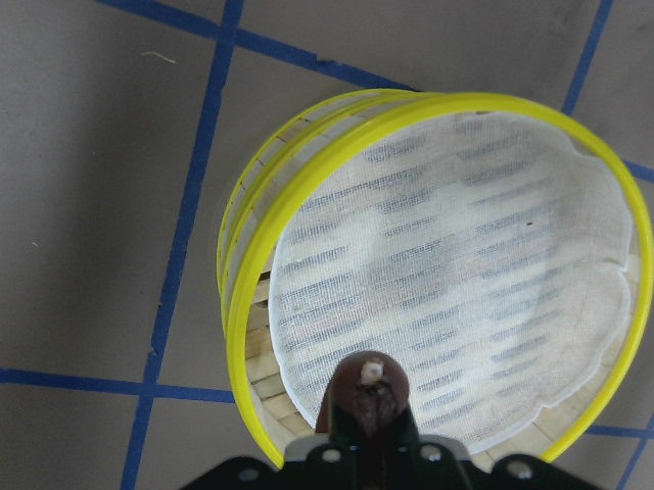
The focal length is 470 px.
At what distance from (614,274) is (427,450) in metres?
0.205

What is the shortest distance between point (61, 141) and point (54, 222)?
48mm

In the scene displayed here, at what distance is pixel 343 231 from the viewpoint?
237 millimetres

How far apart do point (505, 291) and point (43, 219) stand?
274 mm

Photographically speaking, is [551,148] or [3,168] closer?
[551,148]

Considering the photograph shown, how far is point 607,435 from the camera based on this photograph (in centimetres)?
46.5

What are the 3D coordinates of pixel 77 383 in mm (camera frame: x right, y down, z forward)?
(-169, 92, 313)

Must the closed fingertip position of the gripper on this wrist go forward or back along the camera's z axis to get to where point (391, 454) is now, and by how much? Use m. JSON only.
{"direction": "back", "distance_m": 0.038}

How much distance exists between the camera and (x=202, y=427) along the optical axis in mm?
346

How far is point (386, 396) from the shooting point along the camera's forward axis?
13.8cm

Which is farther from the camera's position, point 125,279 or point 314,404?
point 125,279

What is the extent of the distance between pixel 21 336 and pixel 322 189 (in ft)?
0.718

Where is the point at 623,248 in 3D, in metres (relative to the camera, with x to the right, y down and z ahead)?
(0.159, 0.002, 0.256)

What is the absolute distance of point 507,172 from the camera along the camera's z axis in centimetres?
24.9

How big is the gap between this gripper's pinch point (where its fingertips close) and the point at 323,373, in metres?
0.092

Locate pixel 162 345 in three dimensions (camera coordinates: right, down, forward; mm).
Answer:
(-114, 69, 320)

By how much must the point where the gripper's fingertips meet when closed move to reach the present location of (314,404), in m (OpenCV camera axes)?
(-0.021, 0.027, 0.090)

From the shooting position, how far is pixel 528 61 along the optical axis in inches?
12.87

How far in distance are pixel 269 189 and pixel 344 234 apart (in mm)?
45

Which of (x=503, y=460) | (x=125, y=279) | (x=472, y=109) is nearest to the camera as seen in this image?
(x=503, y=460)

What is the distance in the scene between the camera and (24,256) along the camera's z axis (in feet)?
0.923

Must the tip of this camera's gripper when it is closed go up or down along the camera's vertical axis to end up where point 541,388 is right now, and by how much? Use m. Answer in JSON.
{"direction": "down", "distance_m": 0.032}

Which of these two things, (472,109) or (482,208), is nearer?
(472,109)

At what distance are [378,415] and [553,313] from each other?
0.194 m

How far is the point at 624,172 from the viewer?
22.9cm

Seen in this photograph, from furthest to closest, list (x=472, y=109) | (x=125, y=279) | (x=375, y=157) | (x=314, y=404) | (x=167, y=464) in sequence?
(x=167, y=464) > (x=125, y=279) > (x=314, y=404) > (x=375, y=157) > (x=472, y=109)

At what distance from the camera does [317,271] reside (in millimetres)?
238
